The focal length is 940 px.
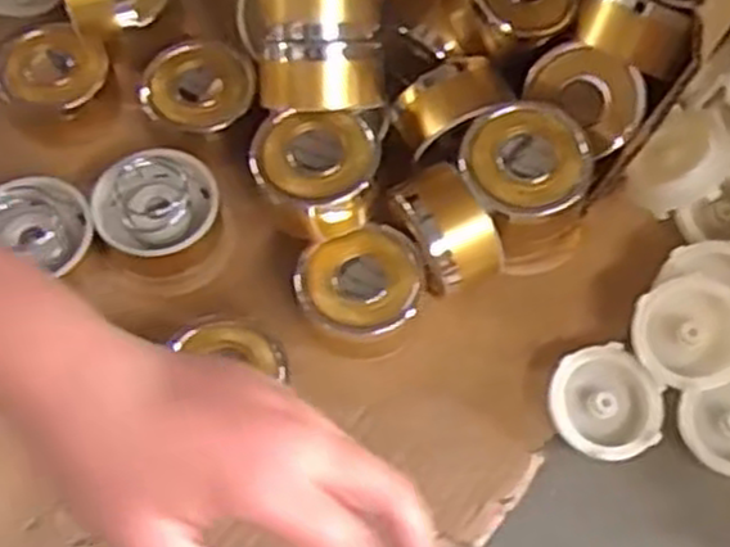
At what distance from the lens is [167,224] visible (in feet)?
1.681

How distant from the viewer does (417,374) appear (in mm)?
498

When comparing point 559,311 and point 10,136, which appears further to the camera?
point 10,136

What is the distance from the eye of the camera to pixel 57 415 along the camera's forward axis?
310mm

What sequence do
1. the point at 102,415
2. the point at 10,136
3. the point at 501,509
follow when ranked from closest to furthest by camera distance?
the point at 102,415, the point at 501,509, the point at 10,136

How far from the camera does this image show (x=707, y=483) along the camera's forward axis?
469 mm

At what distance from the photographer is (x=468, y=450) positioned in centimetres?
47.9

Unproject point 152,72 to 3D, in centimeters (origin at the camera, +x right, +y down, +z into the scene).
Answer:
(-12.8, -12.1, 56.7)

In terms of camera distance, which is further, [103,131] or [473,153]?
[103,131]

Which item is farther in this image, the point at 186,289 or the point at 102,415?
the point at 186,289

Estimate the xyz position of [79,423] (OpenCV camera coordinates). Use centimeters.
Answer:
(-9.5, 5.0, 31.0)

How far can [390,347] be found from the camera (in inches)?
19.83

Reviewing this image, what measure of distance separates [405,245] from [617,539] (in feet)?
0.605

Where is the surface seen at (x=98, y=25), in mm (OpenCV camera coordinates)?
(-154, -144, 542)

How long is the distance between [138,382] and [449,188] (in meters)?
0.223

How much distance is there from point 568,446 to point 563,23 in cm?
22.6

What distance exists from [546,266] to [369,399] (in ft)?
0.419

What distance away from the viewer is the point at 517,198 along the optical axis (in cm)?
47.4

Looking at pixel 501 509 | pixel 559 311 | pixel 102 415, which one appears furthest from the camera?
pixel 559 311

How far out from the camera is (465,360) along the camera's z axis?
0.503 meters

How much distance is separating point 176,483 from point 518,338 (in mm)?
249

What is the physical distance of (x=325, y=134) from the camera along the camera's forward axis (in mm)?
493

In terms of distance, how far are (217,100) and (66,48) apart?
0.102 metres
